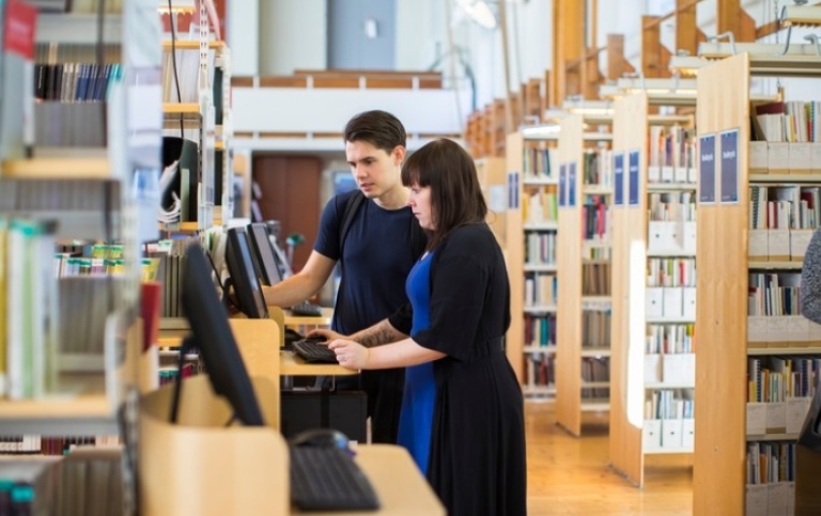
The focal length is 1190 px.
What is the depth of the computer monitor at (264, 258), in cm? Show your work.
Endpoints: (254, 222), (273, 285)
True span ≈ 27.0 cm
Span in the image = √((273 - 254)² + (285 - 222)²) = 66 px
Depth = focal length × true span / span in the image = 1190 × 27.0 / 66 = 486.8 cm
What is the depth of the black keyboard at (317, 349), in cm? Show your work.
Endpoints: (293, 351), (333, 351)
True span ≈ 12.4 cm
Span in the image = 333 - 293 = 40 px
Depth = focal length × true span / span in the image = 1190 × 12.4 / 40 = 368.9 cm
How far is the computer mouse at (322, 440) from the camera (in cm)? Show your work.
Endpoints: (290, 438), (348, 443)
True span ≈ 12.2 cm
Span in the image = √((348 - 290)² + (443 - 438)²) = 58 px
Depth = focal length × true span / span in the image = 1190 × 12.2 / 58 = 250.3 cm
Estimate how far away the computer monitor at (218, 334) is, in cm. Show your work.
Endpoints: (186, 250), (248, 426)
True span ≈ 34.6 cm
Span in the image = √((248 - 186)² + (426 - 250)²) = 187 px
Depth = focal length × true span / span in the image = 1190 × 34.6 / 187 = 220.2 cm
